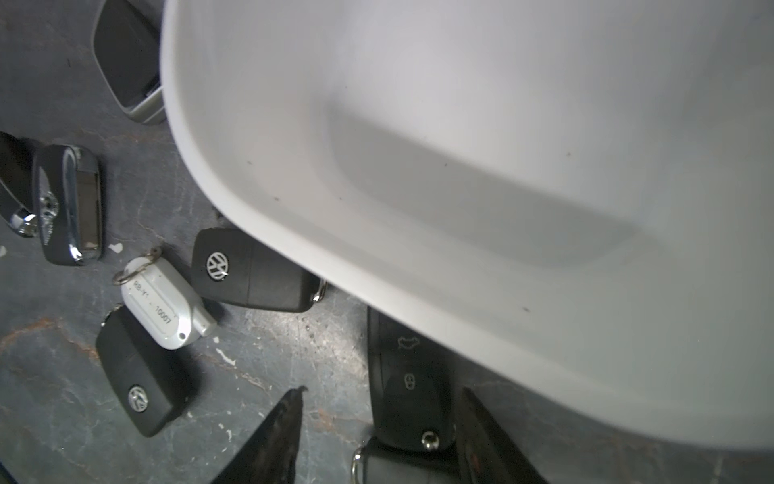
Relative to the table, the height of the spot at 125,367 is 17 millimetres.
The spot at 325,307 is 0 millimetres above the table.
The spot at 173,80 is 64 millimetres above the table.
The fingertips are 27 millimetres off the table.
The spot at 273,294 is 16 millimetres above the table.
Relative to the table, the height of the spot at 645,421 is 65 millimetres.
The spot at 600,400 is 64 millimetres above the table.
